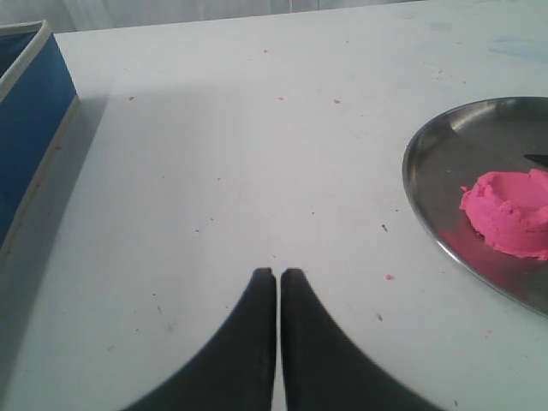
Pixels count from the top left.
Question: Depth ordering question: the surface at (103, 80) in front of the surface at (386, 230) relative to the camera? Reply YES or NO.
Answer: NO

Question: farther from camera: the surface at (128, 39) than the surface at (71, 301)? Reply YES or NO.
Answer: YES

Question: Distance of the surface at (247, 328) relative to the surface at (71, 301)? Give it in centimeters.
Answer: 24 centimetres

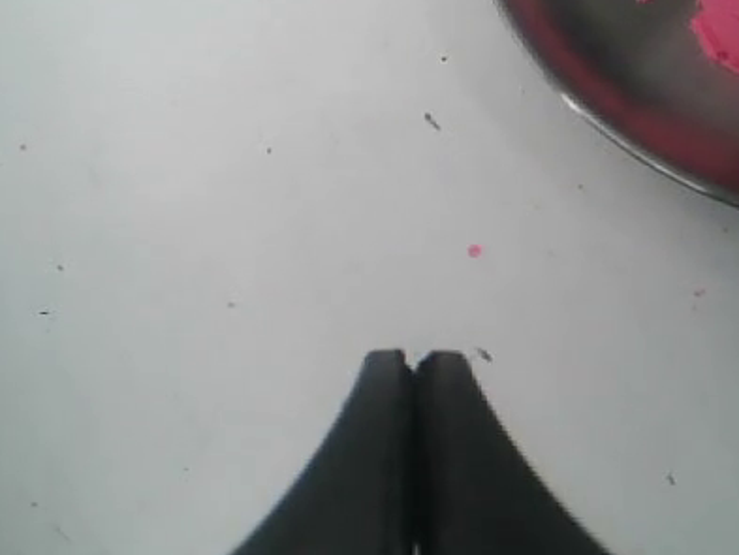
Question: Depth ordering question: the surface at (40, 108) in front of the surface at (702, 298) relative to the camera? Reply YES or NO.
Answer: NO

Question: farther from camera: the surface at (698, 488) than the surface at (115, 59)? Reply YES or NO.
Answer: NO

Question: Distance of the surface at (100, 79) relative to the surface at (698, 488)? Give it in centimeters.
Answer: 24 centimetres

